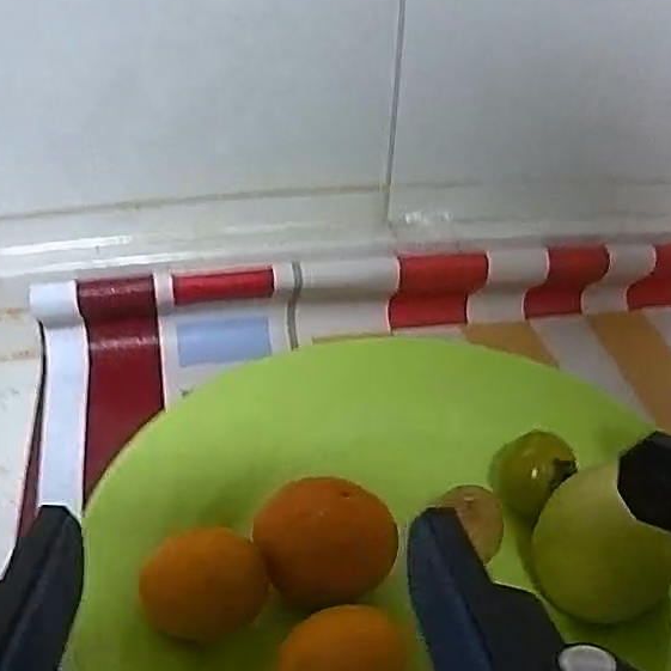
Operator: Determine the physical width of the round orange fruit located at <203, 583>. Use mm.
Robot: 35 millimetres.
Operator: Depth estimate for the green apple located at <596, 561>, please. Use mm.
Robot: 185 millimetres.
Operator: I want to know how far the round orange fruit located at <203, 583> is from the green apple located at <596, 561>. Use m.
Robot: 0.110 metres.
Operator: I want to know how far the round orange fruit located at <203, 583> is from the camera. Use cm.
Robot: 18.6 centimetres.
